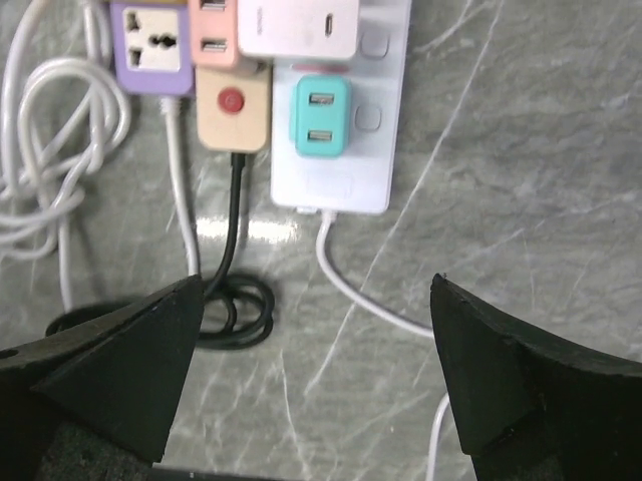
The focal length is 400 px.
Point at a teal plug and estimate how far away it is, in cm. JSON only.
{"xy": [322, 102], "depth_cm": 19.9}
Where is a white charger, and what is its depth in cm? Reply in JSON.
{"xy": [279, 29], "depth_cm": 17.9}
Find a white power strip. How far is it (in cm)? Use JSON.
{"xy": [351, 182], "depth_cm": 25.4}
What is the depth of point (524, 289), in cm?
29.8
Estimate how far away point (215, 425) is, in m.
0.365
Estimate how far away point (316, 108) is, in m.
0.198
